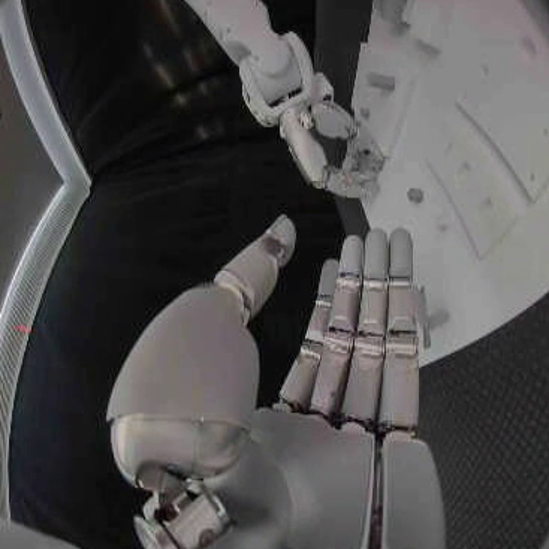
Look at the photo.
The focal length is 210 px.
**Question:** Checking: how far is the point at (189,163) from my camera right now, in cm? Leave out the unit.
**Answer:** 135.0

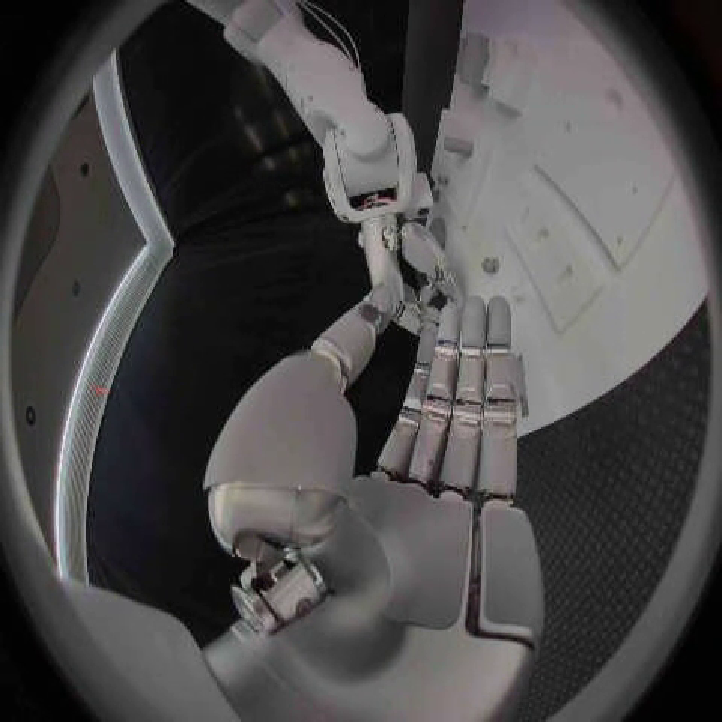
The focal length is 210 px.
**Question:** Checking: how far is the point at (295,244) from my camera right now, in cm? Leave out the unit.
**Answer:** 118.3

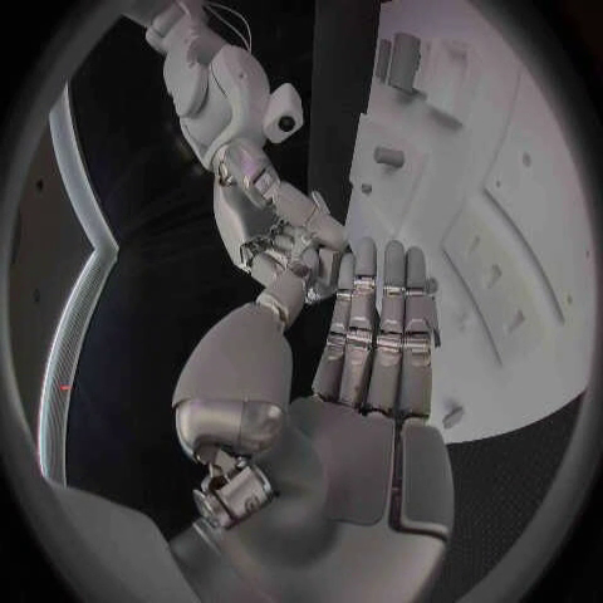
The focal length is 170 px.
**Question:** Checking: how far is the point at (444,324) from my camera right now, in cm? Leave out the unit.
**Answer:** 15.8

